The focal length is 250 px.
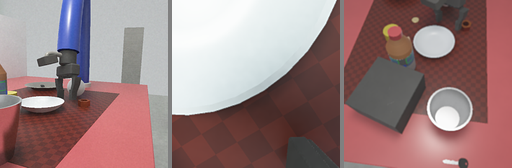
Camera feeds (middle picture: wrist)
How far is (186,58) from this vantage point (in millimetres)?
111

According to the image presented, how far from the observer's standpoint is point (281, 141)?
0.12 meters

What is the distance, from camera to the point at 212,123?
12.2cm

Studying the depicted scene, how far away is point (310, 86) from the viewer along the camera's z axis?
0.12 metres
